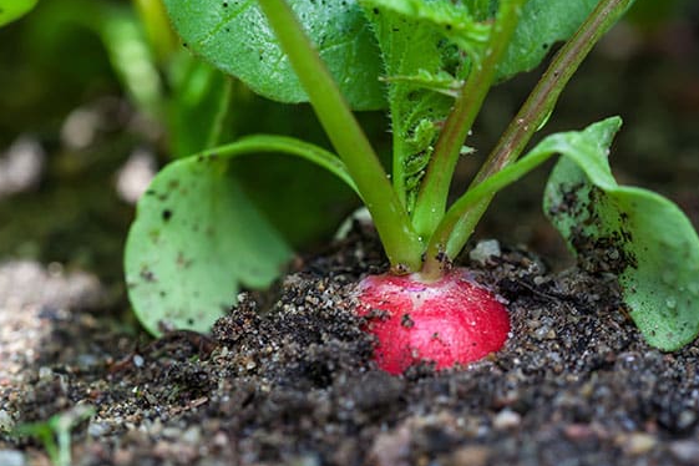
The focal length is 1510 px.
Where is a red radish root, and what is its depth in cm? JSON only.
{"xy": [431, 319], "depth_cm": 24.8}
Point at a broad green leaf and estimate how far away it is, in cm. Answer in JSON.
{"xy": [616, 232], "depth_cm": 25.5}
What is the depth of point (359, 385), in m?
0.234
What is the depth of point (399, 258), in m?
0.257
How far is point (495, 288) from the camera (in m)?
0.260
